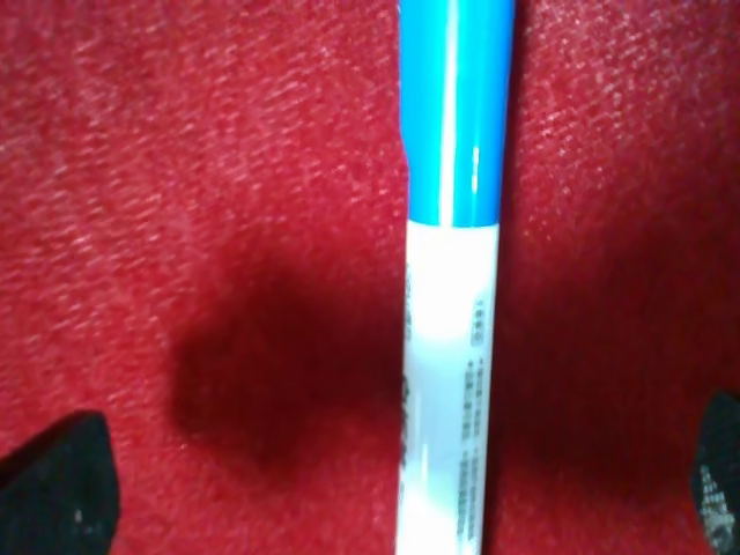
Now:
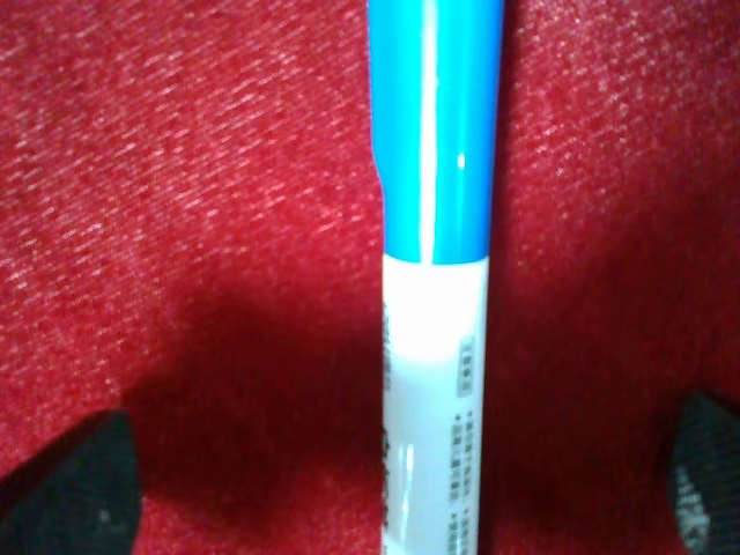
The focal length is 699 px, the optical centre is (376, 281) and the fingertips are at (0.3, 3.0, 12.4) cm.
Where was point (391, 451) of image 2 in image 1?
[410, 395]
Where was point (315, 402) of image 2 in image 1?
[341, 356]
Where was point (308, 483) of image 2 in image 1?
[332, 432]
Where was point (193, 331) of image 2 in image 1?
[236, 291]
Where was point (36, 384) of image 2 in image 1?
[94, 338]
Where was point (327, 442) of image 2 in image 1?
[351, 394]
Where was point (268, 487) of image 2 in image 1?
[298, 434]
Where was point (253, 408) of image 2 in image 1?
[286, 361]
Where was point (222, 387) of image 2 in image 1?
[259, 342]
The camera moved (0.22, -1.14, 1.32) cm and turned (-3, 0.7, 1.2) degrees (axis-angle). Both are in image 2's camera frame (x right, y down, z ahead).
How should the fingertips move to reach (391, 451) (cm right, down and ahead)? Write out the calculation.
In image 1: (410, 395)
Lens distortion: small
With the camera's turn undone = (410, 395) rotated by (3, -0.7, -1.2) degrees = (403, 357)
Parallax in y = 357 - 451 = -94 px
Pixels from centre = 357 - 281 = 76 px
Depth = (focal length · move down - pixels from centre · move ahead) / parallax = (699 · (-1.14) - 76 · 1.32) / (-94) = (-796.86 - 100.32) / (-94) = -897.18 / (-94) = 9.5 cm
Right of the camera = (x - centre x) · depth / focal length = (391 - 376) · 9.5 / 699 = 0.2 cm
Down from the camera = (y - centre y) · depth / focal length = (451 - 281) · 9.5 / 699 = 2.3 cm
From the fingertips = (right, down, depth) - fingertips = (0.2, 2.3, 9.5) - (0.3, 3.0, 12.4) = (-0.1, -0.7, -2.9) cm
Between the fingers? maybe
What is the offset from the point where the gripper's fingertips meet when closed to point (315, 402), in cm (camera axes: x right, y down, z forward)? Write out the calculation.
In image 1: (341, 356)
Lens distortion: small
With the camera's turn undone = (341, 356) rotated by (3, -0.7, -1.2) degrees = (334, 320)
Parallax in y = 320 - 402 = -82 px
Pixels from centre = 320 - 281 = 39 px
Depth = (focal length · move down - pixels from centre · move ahead) / parallax = (699 · (-1.14) - 39 · 1.32) / (-82) = (-796.86 - 51.48) / (-82) = -848.34 / (-82) = 10.3 cm
Right of the camera = (x - centre x) · depth / focal length = (315 - 376) · 10.3 / 699 = -0.9 cm
Down from the camera = (y - centre y) · depth / focal length = (402 - 281) · 10.3 / 699 = 1.8 cm
From the fingertips = (right, down, depth) - fingertips = (-0.9, 1.8, 10.3) - (0.3, 3.0, 12.4) = (-1.2, -1.2, -2.1) cm
Between the fingers? no
